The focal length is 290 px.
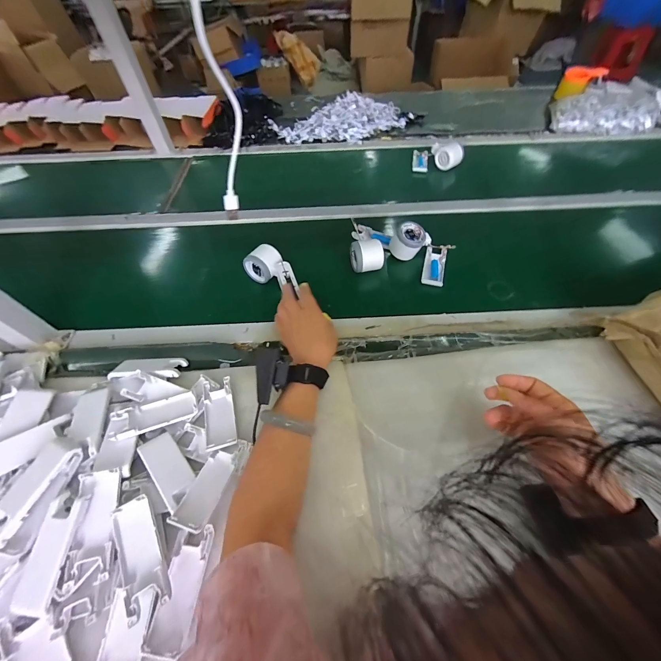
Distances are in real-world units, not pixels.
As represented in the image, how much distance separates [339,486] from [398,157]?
34.01 inches

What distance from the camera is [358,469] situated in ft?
1.204

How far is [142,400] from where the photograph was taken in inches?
15.90

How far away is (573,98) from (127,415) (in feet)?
4.585

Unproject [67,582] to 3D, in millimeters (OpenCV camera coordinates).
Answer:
(-261, 251, 289)

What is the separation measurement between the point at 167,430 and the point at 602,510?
0.489 metres

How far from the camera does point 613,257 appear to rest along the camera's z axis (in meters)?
0.678

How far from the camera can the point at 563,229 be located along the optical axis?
2.383 feet

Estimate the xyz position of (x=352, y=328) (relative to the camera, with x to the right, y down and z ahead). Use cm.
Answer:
(3.7, -0.4, 49.3)

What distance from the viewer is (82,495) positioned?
0.323 meters

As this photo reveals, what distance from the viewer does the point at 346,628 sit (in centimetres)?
16.8

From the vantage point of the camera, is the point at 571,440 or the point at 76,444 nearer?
the point at 571,440

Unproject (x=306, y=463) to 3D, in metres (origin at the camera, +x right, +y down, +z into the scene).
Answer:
(-0.029, 0.164, 0.360)

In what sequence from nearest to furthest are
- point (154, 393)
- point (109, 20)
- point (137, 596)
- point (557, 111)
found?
point (137, 596) → point (154, 393) → point (109, 20) → point (557, 111)

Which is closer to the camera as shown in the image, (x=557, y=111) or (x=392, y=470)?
(x=392, y=470)

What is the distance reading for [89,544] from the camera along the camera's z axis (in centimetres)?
31.4

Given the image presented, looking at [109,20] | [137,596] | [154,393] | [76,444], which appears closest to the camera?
[137,596]

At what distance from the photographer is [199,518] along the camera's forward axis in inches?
12.31

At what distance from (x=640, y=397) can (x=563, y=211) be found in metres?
0.504

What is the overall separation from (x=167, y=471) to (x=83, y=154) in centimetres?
109.8

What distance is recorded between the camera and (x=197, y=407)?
15.63 inches

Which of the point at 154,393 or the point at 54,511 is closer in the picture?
the point at 54,511

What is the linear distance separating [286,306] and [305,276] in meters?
0.198
